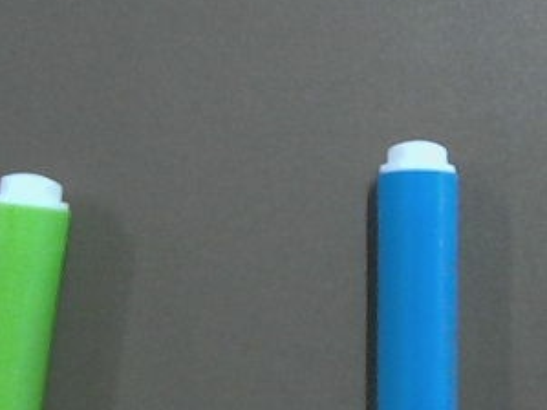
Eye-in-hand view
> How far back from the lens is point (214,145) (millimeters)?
Around 176 millimetres.
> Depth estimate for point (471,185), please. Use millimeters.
Point (471,185) sits about 171 millimetres away.
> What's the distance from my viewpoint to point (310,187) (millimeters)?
Roughly 174 millimetres from the viewpoint.
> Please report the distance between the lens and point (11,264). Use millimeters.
Depth: 162 millimetres.
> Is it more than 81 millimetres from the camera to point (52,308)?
yes
